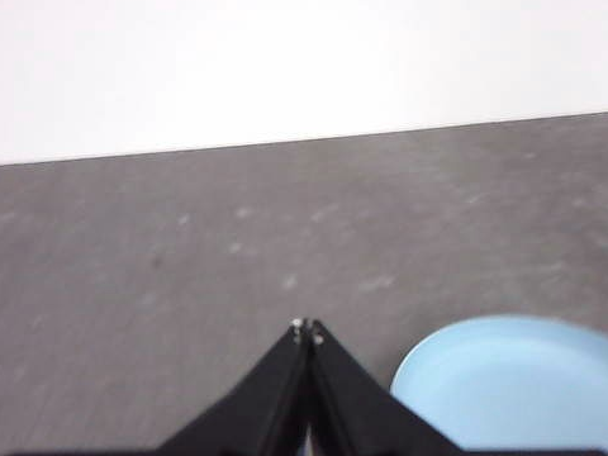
[request] As seen in the photo, which lies farther from the camera: the plate at <550, 394> or the point at <603, 158>? Reply in plain English.
[reply] I'd go with the point at <603, 158>.
[request] Determine whether the point at <261, 388> is positioned at a distance of less than 170mm from the camera. Write 1 for yes and 0 for no.
[reply] 1
[request] How much distance lies between the point at <261, 388> and the plate at <550, 394>, point to point (millimeters)? No need to be exact. Reply in plain English.
[reply] 355mm or so.
[request] Compare the point at <69, 251> with the point at <402, 38>: which one is closer to the camera? Reply in plain English.
[reply] The point at <69, 251> is in front.
[request] Give me the depth of the point at <335, 51>. Answer in millimeters. No need to be exact. Reply in plain English.
[reply] 759mm from the camera.
